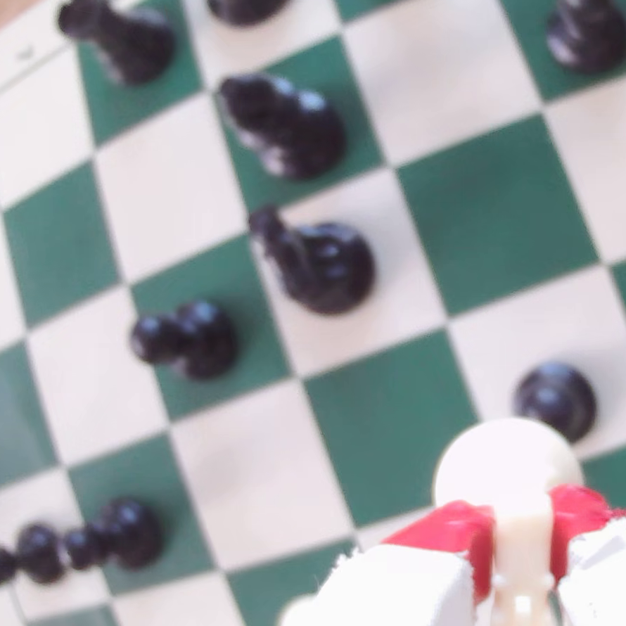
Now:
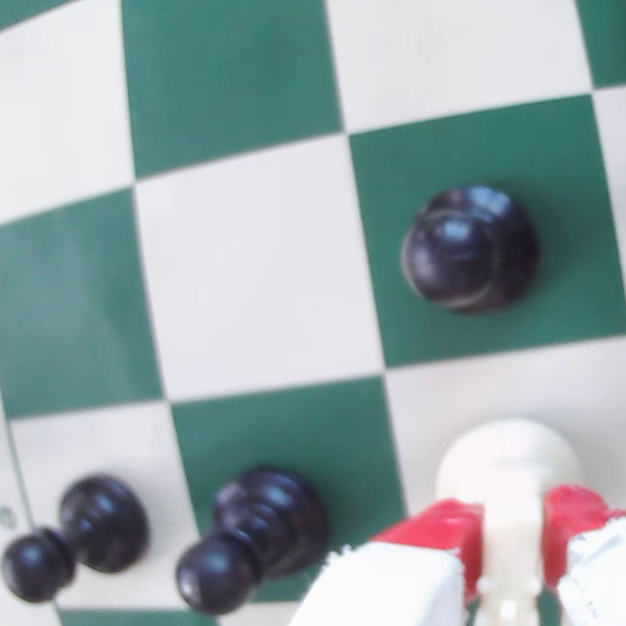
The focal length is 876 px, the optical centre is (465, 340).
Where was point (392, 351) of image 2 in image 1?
[171, 411]
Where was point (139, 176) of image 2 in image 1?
[29, 330]
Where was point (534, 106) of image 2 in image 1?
[223, 243]
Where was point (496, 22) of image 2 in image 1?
[197, 195]
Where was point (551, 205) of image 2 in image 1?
[235, 302]
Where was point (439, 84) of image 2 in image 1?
[171, 243]
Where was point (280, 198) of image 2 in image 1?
[101, 330]
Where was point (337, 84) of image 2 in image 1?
[118, 256]
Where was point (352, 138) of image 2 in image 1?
[132, 287]
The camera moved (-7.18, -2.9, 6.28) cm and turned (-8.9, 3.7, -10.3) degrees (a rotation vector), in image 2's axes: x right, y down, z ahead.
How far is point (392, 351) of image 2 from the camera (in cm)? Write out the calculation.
In image 1: (171, 411)
Lens distortion: too large to triangulate
Depth by eye: about 13.1 cm
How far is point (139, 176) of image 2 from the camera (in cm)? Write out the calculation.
In image 1: (29, 330)
Lens distortion: too large to triangulate
Depth by eye: about 13.2 cm
